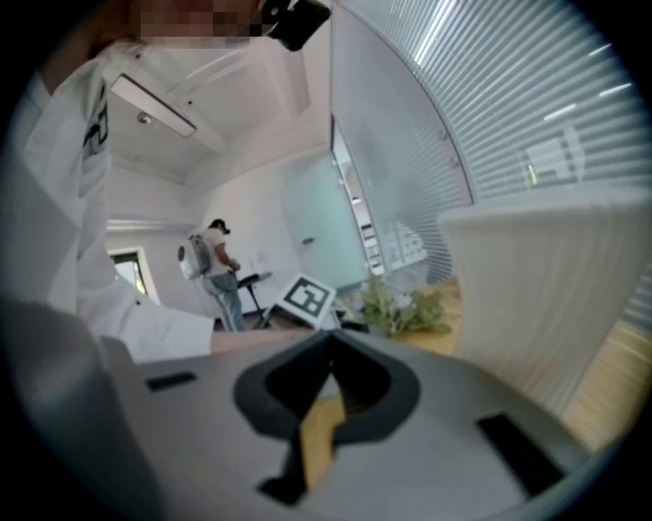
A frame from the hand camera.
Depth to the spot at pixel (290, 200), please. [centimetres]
229.8 cm.
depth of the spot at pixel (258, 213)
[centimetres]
234.8 cm.
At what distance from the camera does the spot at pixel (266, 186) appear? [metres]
2.284 m.
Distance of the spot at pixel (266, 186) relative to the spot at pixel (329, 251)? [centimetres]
149.6 cm.
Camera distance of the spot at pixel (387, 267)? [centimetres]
142.0 cm.
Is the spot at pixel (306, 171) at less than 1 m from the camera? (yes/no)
No.
